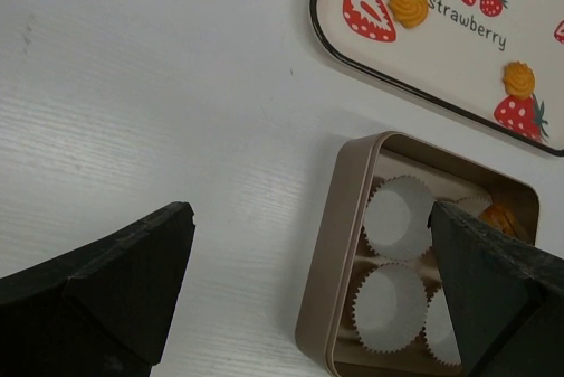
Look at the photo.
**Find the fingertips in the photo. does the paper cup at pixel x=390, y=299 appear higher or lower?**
lower

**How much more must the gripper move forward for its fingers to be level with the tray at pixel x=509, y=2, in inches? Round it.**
14 in

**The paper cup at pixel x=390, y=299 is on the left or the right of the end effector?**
right

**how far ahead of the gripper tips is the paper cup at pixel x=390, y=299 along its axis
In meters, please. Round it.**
0.06 m

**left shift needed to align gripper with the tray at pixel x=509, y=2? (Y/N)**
N

